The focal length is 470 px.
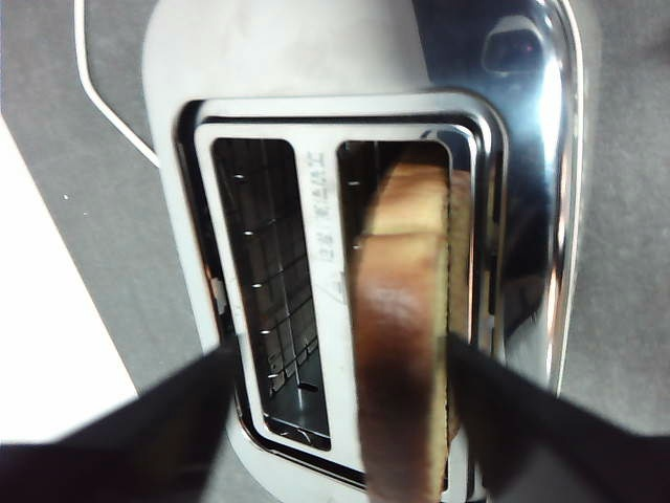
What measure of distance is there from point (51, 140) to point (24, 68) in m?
0.07

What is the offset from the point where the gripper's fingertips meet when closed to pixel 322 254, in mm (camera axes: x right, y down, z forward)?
(-8, -29, 47)

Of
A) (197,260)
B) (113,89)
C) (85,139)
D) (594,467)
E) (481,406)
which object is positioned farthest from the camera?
(85,139)

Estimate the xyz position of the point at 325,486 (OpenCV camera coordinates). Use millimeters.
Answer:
(-8, 109, 223)

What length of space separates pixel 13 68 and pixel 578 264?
55.7 cm

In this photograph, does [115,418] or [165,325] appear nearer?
[115,418]

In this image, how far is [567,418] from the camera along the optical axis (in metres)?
0.07

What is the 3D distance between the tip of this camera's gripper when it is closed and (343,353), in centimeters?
6.4

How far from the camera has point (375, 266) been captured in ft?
0.34

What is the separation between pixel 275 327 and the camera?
228 mm

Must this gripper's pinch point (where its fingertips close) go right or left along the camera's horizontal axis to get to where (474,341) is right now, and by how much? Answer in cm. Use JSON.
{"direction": "right", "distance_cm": 4.2}

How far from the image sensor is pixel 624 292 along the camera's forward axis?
0.30 m

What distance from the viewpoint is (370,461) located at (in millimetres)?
111

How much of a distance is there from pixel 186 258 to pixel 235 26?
0.10 meters

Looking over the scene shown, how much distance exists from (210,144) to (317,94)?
50 mm

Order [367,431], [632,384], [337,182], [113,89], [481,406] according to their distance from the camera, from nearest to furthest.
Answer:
[481,406] < [367,431] < [337,182] < [632,384] < [113,89]

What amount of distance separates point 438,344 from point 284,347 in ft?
0.47

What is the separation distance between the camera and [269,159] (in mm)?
203

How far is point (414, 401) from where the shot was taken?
10.1cm

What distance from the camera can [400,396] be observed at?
104 mm

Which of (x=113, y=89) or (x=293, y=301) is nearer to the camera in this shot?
(x=293, y=301)

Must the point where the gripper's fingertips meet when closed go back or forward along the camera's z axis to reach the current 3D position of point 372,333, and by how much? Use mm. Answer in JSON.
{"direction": "back", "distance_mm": 19}

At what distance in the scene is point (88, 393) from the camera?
0.59m

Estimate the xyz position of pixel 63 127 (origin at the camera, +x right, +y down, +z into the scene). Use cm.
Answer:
(-28.4, -12.7, 48.6)

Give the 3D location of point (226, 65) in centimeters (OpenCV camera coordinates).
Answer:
(-3.8, -6.1, 15.6)

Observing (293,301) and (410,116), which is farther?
(293,301)

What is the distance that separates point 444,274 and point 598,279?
0.24 metres
